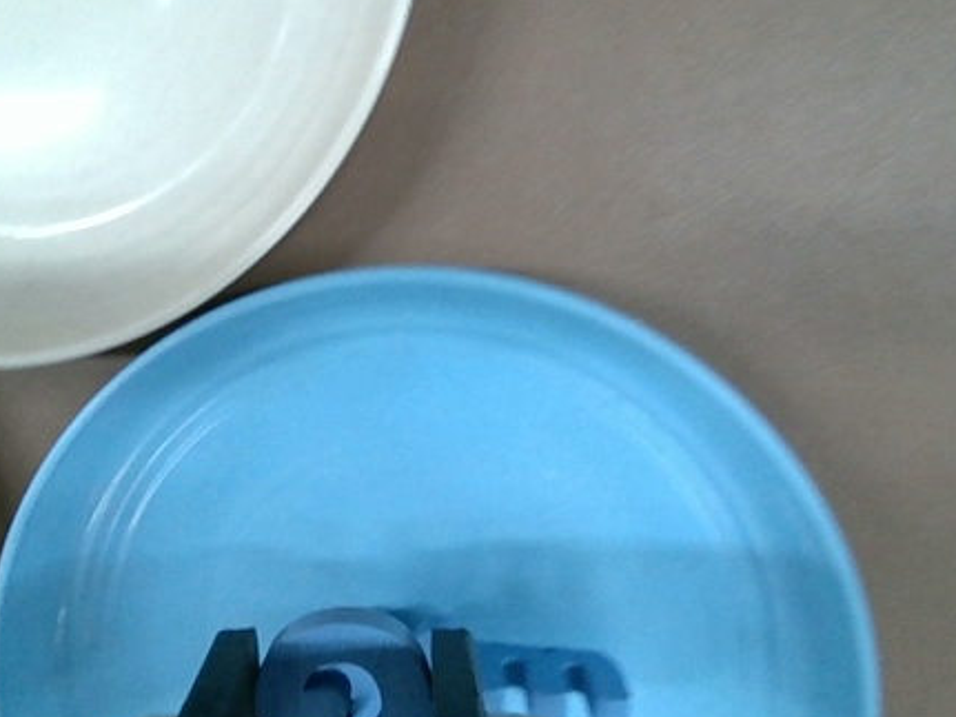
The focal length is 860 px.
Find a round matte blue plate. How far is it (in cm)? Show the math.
Position in the image: (471, 449)
Edge pixels: (26, 501), (860, 585)
Apparent size = √((860 - 26)² + (585 - 501)²) = 838 px
True size ≈ 18.4 cm
Depth = focal length × true size / apparent size = 860 × 18.4 / 838 = 18.9 cm
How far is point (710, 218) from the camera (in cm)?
19.8
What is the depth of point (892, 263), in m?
0.195
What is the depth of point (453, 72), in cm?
19.9
